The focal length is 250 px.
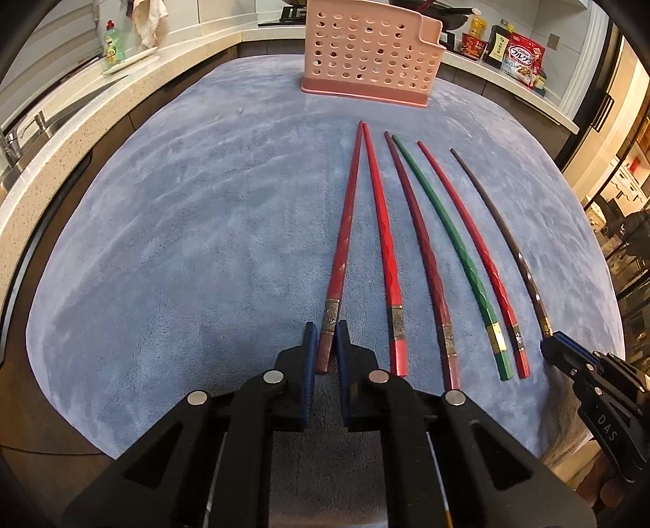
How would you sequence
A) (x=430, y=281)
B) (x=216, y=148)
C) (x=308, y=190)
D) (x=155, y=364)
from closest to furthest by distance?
(x=155, y=364)
(x=430, y=281)
(x=308, y=190)
(x=216, y=148)

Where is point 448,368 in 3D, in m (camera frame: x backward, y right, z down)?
(-0.117, 0.068, 0.058)

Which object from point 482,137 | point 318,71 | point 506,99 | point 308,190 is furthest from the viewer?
point 506,99

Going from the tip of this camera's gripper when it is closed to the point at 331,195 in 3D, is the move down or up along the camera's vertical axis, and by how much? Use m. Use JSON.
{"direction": "up", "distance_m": 0.083}

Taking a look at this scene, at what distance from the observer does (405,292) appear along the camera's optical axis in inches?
5.63

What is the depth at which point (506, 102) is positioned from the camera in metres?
0.57

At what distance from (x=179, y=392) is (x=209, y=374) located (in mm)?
21

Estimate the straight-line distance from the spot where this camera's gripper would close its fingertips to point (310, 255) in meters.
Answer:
0.04

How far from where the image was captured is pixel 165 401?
97 millimetres

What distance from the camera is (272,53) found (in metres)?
0.55

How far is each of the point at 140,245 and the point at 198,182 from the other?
0.07 metres

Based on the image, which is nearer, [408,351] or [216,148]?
[408,351]

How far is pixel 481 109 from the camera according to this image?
0.35 meters

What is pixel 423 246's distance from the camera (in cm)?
15.8

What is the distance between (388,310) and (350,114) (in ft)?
0.75

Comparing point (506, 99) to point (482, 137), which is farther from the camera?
point (506, 99)

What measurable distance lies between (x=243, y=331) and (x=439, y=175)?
20.7 cm

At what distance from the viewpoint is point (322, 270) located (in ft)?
0.48

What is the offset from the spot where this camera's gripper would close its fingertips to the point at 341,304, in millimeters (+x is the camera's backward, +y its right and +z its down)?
(-5, 9, -13)

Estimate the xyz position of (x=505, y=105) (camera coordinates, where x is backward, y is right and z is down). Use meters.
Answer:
(-0.580, 0.641, -0.562)

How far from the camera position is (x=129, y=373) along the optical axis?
100mm

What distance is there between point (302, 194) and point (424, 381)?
145 mm

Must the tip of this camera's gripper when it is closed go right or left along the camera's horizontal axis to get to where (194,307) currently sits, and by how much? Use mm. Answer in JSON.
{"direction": "left", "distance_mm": 74}

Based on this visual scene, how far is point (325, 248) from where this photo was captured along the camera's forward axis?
153mm

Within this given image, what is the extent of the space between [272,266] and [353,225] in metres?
0.06

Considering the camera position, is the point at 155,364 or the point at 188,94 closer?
the point at 155,364

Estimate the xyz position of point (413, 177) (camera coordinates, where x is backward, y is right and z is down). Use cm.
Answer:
(-19.9, 7.6, -7.5)
